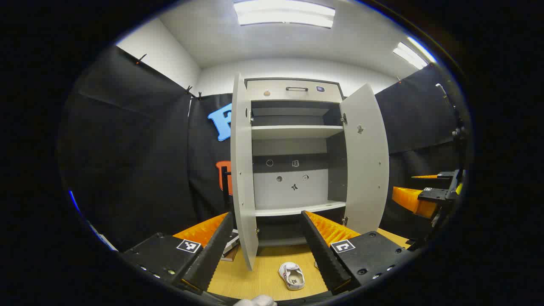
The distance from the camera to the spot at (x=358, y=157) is 491 millimetres.
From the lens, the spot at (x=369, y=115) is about 398 millimetres away.
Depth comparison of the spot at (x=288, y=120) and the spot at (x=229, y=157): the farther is the spot at (x=229, y=157).
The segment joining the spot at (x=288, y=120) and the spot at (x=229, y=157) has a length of 531 millimetres.
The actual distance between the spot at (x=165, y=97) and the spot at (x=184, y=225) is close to 1044 millimetres.
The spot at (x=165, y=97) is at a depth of 660 millimetres.
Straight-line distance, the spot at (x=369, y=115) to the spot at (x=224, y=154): 953 millimetres.
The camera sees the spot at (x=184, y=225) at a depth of 718 millimetres.
